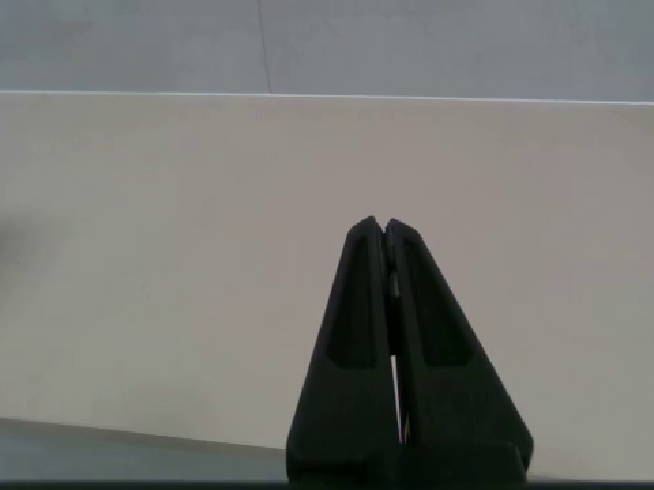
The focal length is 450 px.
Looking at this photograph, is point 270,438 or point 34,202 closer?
point 270,438

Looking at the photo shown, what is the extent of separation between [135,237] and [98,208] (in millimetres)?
72

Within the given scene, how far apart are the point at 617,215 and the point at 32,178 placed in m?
0.649

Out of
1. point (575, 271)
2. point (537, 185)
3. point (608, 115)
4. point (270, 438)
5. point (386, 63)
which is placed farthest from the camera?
point (386, 63)

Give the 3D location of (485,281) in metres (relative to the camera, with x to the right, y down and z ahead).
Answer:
(0.139, 0.031, 0.386)

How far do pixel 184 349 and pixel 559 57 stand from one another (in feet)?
2.142

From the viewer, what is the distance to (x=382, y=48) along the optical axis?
0.682 m

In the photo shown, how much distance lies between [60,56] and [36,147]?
0.946ft

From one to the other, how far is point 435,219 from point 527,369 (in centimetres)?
17.3

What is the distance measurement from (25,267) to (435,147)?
1.472 ft

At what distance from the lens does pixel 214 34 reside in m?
0.712

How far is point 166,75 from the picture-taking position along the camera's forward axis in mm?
771

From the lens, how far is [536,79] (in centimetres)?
66.7

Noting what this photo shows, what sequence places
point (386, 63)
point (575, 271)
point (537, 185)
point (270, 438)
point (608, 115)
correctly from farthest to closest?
point (386, 63)
point (608, 115)
point (537, 185)
point (575, 271)
point (270, 438)

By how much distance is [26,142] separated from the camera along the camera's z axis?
0.599 metres

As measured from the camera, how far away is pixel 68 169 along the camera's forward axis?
1.792 ft

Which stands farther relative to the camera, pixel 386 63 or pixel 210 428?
pixel 386 63

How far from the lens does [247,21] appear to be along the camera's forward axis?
2.261ft

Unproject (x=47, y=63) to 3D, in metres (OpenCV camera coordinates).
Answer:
(-0.482, -0.314, 0.793)

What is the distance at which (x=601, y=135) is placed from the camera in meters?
0.543

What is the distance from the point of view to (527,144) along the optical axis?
53.3cm

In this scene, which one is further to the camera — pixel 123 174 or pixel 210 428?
pixel 123 174

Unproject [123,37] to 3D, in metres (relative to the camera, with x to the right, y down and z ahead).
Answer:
(-0.330, -0.338, 0.741)
